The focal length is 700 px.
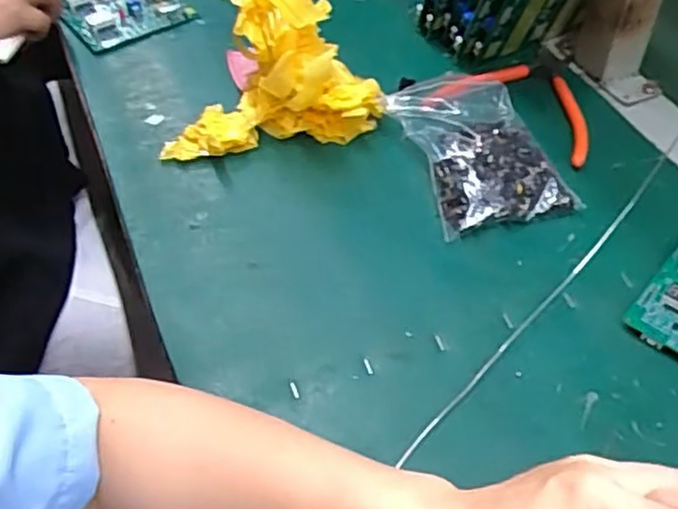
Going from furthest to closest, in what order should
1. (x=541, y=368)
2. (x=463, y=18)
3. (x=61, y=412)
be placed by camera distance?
1. (x=463, y=18)
2. (x=541, y=368)
3. (x=61, y=412)

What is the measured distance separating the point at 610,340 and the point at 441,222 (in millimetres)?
135

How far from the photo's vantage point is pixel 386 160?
532 mm

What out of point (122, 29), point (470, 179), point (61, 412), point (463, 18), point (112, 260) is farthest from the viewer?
point (112, 260)

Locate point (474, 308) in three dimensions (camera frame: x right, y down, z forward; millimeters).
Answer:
(86, 34, 438)

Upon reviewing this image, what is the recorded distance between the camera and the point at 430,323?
430mm

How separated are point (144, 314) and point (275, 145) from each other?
0.240 metres

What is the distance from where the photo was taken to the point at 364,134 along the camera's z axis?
0.548 m

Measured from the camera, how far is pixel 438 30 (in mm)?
611

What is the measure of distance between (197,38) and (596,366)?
17.44 inches

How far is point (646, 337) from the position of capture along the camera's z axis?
1.369ft

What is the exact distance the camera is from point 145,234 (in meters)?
0.481

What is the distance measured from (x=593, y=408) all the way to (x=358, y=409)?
0.134 m

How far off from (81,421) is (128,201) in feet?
0.702

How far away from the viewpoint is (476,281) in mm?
453

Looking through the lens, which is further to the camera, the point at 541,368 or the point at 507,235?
the point at 507,235

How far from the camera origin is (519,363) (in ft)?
1.349

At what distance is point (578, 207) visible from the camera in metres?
0.487

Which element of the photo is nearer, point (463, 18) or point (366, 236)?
point (366, 236)

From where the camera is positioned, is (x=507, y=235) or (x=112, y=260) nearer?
(x=507, y=235)

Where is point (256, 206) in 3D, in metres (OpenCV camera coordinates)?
(-0.058, -0.034, 0.501)

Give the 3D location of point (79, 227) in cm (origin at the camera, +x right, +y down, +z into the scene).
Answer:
(-28.1, -2.9, 77.1)

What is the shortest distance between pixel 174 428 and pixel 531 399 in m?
0.199
